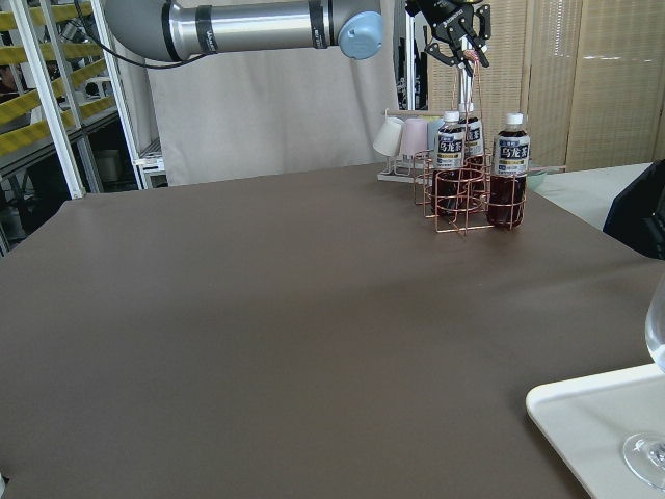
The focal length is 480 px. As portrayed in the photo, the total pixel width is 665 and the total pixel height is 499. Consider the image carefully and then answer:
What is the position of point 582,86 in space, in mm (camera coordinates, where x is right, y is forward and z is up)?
(1068, 2060, 692)

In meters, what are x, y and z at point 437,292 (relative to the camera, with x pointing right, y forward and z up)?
(0.161, 0.742, -0.069)

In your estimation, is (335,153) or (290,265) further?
(335,153)

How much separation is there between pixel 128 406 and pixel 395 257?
0.497m

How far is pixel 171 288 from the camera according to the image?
0.835m

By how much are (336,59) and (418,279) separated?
139.9 cm

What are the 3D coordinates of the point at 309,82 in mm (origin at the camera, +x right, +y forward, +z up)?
(-100, 1947, 670)

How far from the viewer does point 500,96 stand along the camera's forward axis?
73.53 inches

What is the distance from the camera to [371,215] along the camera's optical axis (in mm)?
1075

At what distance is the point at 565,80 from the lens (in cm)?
201.5

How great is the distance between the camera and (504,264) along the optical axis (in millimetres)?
808

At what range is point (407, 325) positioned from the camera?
66.8 centimetres

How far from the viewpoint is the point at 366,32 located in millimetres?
698

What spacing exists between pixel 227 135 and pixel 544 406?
175.1cm

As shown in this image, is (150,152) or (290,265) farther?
(150,152)

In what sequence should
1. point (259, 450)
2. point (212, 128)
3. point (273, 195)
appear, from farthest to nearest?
point (212, 128) > point (273, 195) > point (259, 450)

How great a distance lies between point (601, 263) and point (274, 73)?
1.515 m

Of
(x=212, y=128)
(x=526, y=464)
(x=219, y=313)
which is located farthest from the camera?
(x=212, y=128)

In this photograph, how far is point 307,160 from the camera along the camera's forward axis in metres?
2.054

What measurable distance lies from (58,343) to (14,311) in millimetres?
173

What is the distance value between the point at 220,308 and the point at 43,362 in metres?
0.252

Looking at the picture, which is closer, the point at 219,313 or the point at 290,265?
the point at 219,313

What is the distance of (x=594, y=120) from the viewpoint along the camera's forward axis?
2118 mm
